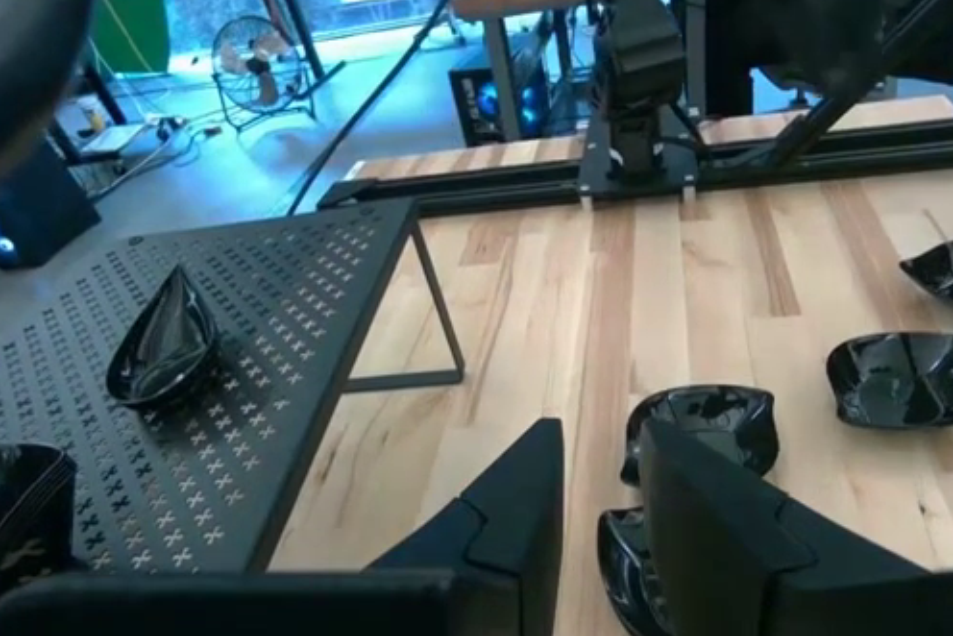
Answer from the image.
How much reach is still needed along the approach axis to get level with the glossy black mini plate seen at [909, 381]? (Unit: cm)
25.9 centimetres.
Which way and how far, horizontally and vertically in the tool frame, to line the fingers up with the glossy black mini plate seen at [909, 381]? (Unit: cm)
Right by 21.5 centimetres; down by 9.9 centimetres.
